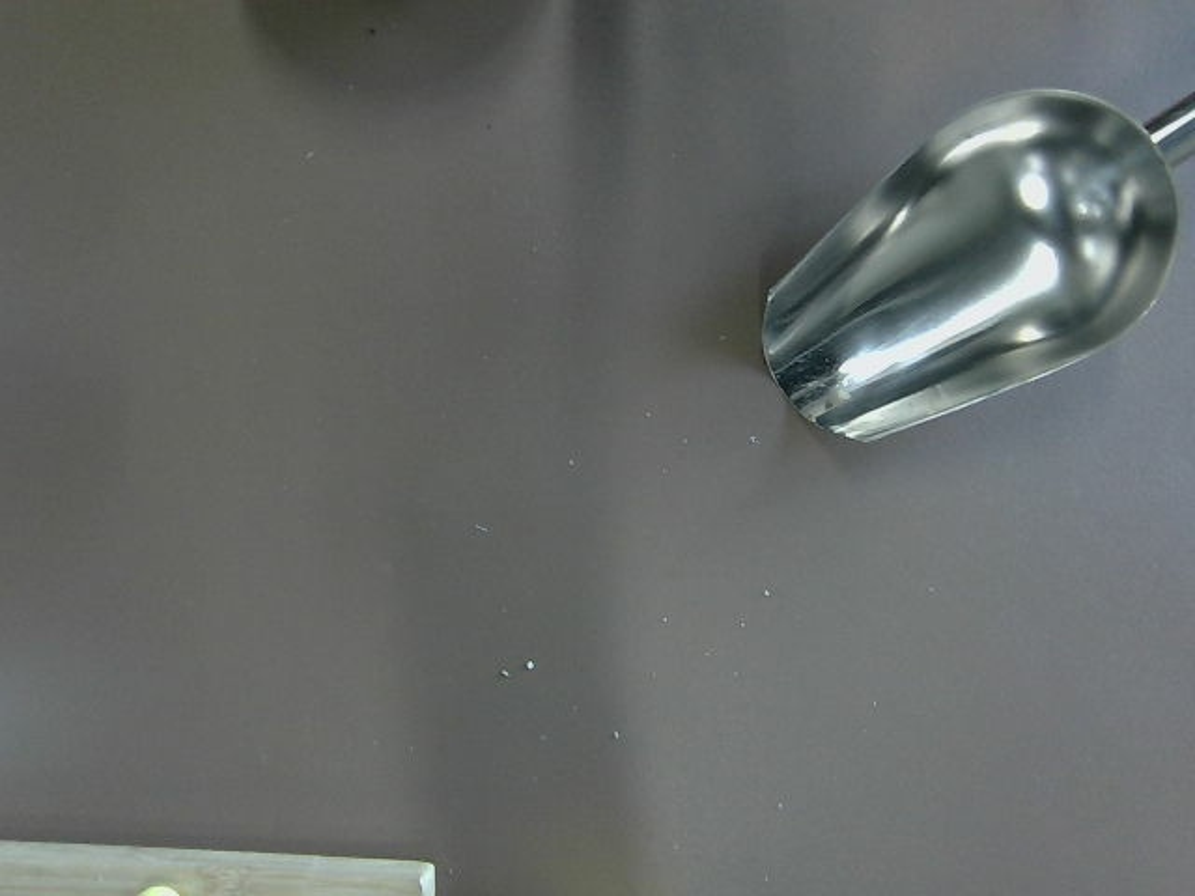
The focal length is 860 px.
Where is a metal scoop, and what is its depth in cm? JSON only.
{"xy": [1014, 247], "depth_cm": 31.7}
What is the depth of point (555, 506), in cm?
36.0
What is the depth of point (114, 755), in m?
0.378
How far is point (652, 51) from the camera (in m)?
0.356
